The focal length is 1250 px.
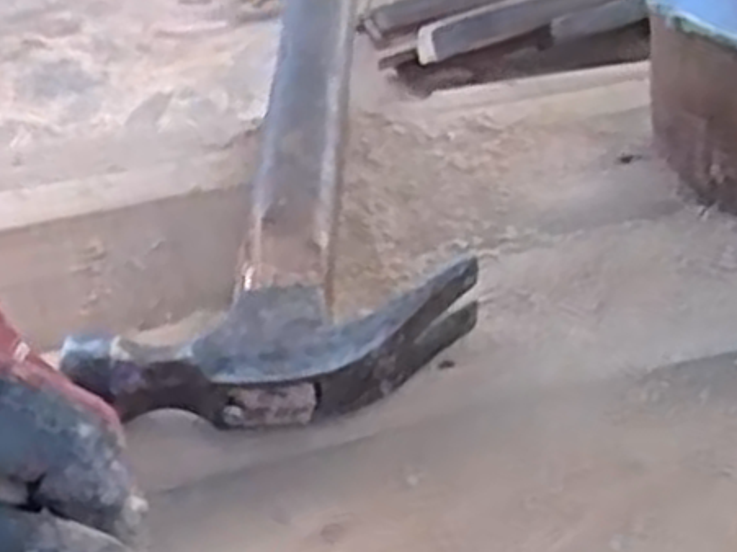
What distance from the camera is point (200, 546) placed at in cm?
35.6

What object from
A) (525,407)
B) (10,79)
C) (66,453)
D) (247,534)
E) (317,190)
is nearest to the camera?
(66,453)

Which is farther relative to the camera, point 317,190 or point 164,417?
point 317,190

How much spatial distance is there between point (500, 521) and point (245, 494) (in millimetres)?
75

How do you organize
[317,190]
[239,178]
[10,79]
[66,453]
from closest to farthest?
1. [66,453]
2. [317,190]
3. [239,178]
4. [10,79]

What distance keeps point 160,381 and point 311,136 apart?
13.3cm

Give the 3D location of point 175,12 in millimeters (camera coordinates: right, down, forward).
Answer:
(-412, -566, 2700)

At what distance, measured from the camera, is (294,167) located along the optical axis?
0.46 metres

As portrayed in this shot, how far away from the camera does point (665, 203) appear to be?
1.570 ft

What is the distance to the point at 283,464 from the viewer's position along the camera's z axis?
1.238 feet

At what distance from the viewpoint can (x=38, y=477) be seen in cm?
30.9

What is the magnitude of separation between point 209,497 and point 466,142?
0.21 m

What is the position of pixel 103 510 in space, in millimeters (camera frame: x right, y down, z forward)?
(-64, 57, 312)

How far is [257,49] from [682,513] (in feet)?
7.62

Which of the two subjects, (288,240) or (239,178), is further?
(239,178)

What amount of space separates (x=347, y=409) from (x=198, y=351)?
49 mm

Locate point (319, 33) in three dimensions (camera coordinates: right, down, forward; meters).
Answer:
(-0.021, -0.107, 0.549)

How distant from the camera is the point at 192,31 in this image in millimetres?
2629

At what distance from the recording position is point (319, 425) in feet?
1.27

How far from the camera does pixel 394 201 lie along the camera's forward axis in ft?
1.58

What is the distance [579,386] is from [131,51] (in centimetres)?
234.5

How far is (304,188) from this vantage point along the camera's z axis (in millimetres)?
453
